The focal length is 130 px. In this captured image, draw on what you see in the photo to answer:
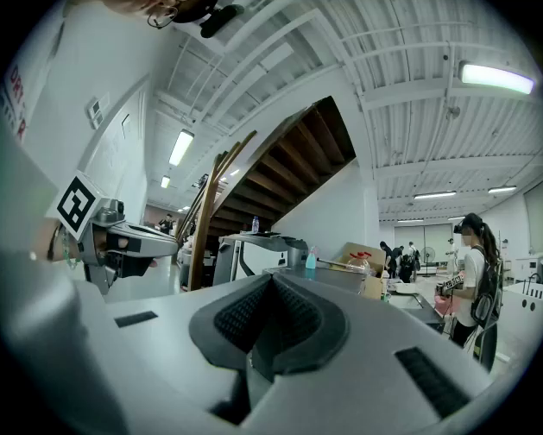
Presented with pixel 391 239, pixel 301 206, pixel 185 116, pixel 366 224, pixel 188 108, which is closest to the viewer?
pixel 188 108

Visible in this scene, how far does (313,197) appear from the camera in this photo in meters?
2.25

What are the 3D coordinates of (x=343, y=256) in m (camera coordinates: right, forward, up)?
(0.976, 1.623, -0.545)

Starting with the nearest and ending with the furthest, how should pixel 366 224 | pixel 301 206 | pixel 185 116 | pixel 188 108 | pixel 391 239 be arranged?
pixel 188 108
pixel 185 116
pixel 366 224
pixel 301 206
pixel 391 239

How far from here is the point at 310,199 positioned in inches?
89.66

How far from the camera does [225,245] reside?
4.236 feet

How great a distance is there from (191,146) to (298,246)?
104.31 inches

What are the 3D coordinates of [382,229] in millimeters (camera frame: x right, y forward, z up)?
(5480, 5279, -623)

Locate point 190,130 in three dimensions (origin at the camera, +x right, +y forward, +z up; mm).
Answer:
(-1131, 1435, 1190)

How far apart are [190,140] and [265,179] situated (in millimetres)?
1255

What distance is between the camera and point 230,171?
218.5 cm

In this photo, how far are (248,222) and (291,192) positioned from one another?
3.128ft

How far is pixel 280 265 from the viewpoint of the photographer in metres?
1.22

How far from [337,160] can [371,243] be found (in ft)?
5.08

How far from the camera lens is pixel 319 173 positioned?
2.10 meters

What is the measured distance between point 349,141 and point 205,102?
200.2 cm

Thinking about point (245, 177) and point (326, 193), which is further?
point (326, 193)

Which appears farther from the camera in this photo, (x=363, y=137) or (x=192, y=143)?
(x=192, y=143)

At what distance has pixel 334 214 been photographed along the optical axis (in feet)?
6.64

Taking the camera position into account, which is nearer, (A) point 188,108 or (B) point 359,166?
(A) point 188,108

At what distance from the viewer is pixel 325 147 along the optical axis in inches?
65.24

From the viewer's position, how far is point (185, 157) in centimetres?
248.2

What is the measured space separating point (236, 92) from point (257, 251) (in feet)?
5.03
